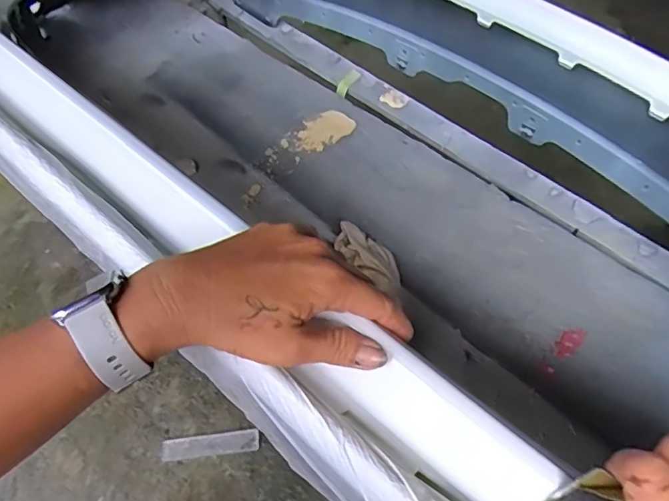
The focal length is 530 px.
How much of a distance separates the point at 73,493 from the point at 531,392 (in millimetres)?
1231

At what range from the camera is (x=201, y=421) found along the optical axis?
139.9cm

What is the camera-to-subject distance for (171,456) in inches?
53.73

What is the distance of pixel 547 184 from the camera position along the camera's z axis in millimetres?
729

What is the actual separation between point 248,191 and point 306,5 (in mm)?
354

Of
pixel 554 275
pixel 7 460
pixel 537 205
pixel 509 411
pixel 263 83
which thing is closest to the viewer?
pixel 7 460

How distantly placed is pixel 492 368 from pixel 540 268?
0.15m

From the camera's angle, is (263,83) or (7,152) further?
(263,83)

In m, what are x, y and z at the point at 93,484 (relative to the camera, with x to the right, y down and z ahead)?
(-0.602, 0.586, 1.333)

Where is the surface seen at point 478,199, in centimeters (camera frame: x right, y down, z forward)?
(19.2, -6.8, 71.3)

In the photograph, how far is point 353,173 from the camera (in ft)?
2.39

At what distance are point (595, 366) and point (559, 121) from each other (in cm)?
31.8

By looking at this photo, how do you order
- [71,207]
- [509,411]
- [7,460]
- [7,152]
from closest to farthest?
[7,460] → [71,207] → [7,152] → [509,411]

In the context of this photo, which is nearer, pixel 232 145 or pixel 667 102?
pixel 667 102

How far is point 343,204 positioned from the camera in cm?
70.2

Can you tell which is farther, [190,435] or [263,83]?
[190,435]

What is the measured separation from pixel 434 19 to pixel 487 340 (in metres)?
0.43

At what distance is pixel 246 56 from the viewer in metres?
0.90

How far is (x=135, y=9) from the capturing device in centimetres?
95.2

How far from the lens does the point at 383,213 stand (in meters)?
0.69

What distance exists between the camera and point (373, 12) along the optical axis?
785mm

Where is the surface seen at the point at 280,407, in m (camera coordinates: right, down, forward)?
(-0.034, 0.098, 0.330)

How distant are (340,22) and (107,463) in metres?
1.19
